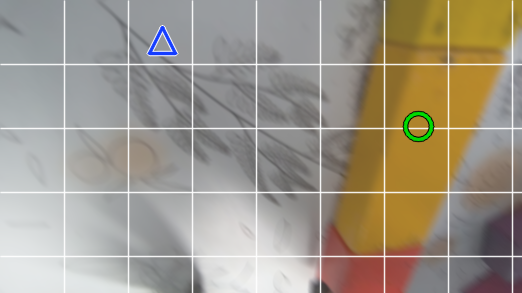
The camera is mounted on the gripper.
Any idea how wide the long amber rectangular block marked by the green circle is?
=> The estimated width of the long amber rectangular block marked by the green circle is 30 millimeters.
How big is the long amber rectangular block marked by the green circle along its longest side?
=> Lengthwise, the long amber rectangular block marked by the green circle comes in at around 59 millimeters.
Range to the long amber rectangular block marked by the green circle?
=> The long amber rectangular block marked by the green circle sits 66 millimeters from the camera.
